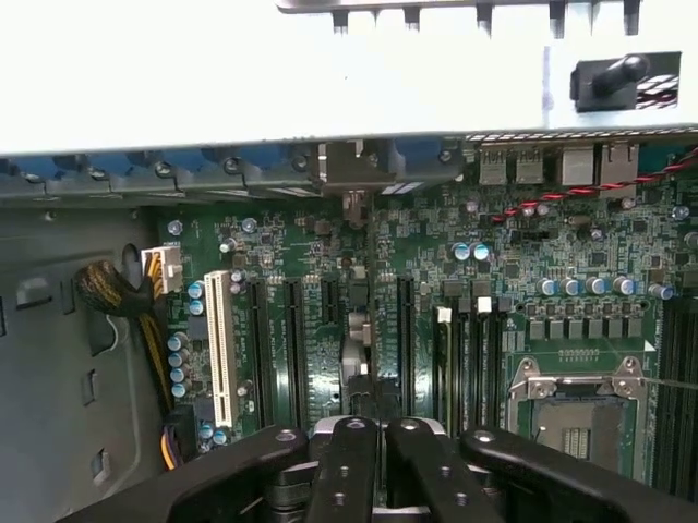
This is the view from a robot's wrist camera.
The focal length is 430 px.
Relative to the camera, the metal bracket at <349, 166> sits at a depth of 12.1 cm.
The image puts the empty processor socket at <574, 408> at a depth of 23.7 cm.
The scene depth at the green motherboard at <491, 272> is 23.2 cm.
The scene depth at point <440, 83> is 7.9 cm.
